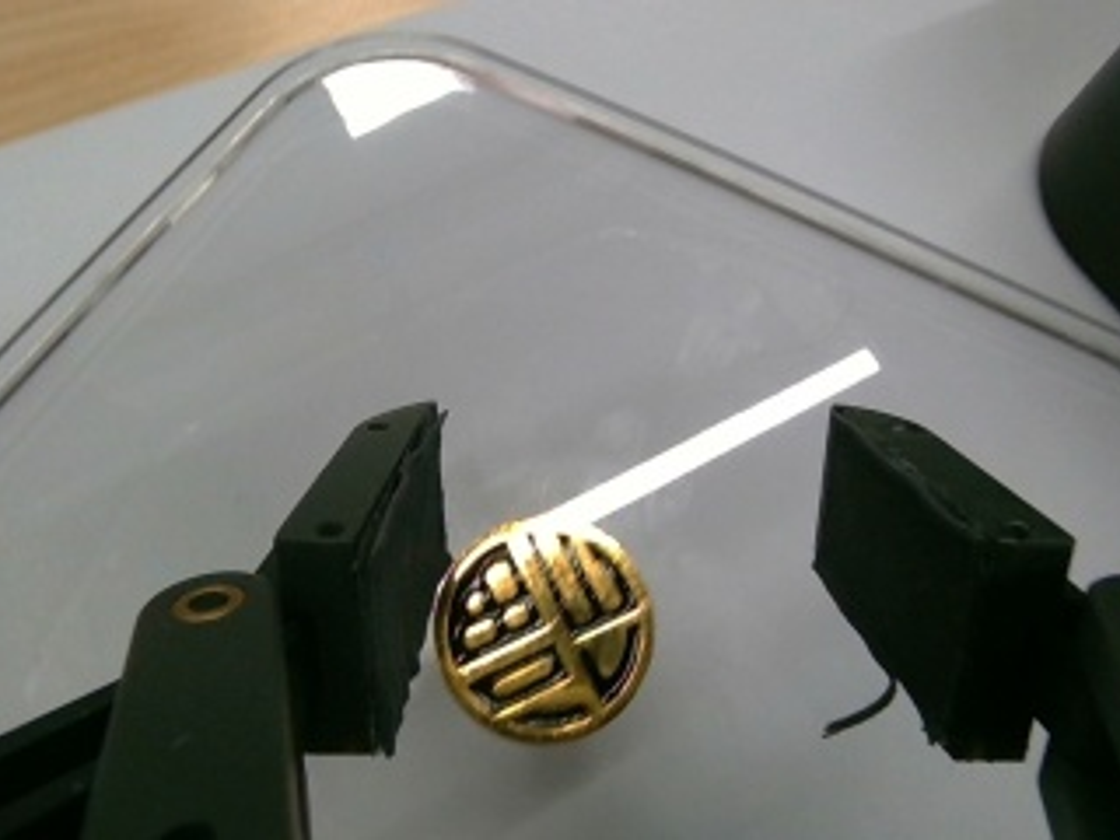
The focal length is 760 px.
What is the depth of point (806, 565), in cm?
15.4
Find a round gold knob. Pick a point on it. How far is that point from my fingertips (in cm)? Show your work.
Where the fingertips would meet: pixel (632, 470), depth ≈ 11.4 cm
Round gold knob: pixel (544, 621), depth ≈ 11.3 cm
Forward = object depth − fingertip depth = 11.3 − 11.4 = -0.1 cm
Right of the fingertips ≈ -1.3 cm
Down from the fingertips ≈ 2.2 cm
Straight-line distance = √(forward² + right² + down²) = √((-0.1)² + (-1.3)² + 2.2²) = 2.6 cm
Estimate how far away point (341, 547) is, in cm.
7.0
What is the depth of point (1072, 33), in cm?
22.4
